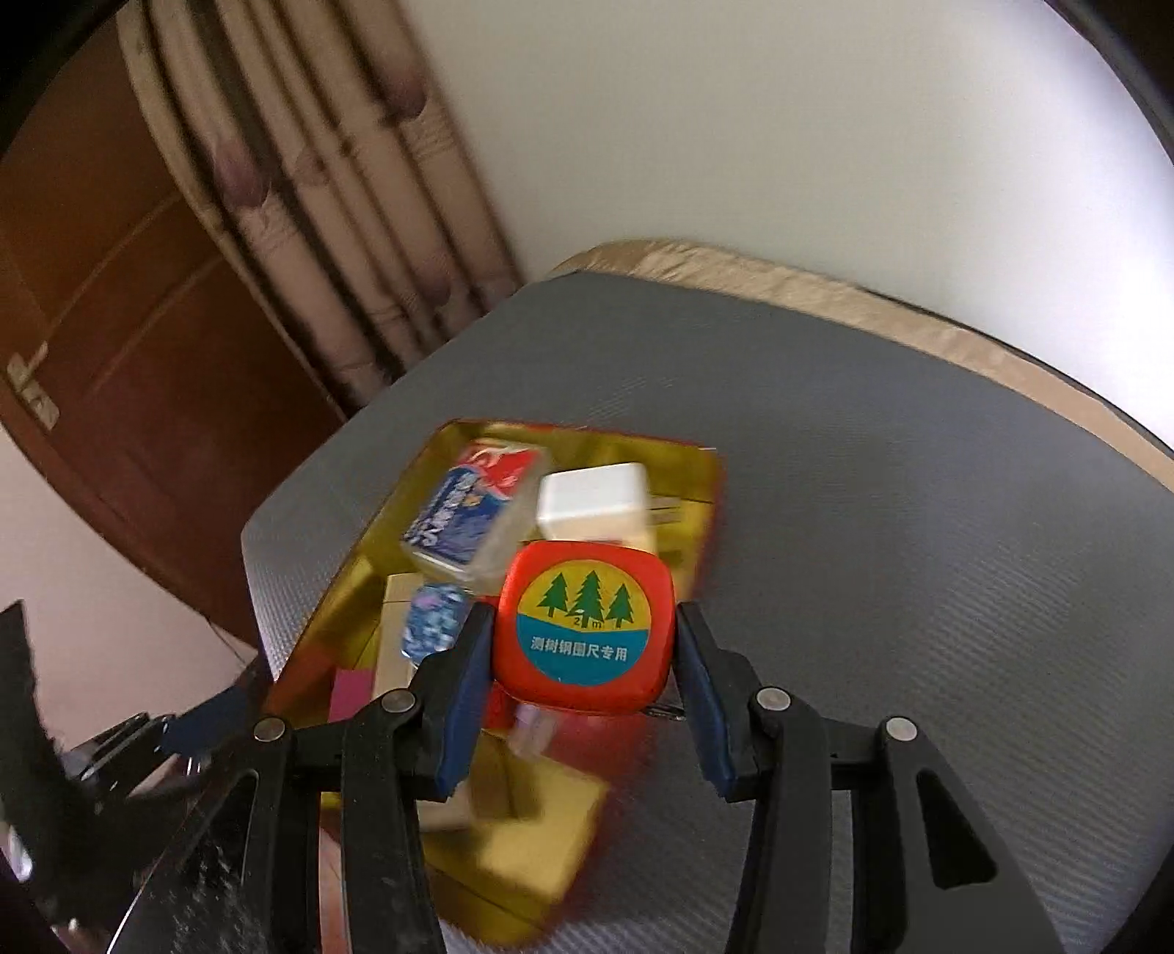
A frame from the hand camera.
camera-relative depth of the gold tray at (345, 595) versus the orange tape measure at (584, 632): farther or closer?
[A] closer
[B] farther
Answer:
B
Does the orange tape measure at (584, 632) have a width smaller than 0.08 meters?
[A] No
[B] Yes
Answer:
B
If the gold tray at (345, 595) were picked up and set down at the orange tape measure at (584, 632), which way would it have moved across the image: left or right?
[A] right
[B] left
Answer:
A
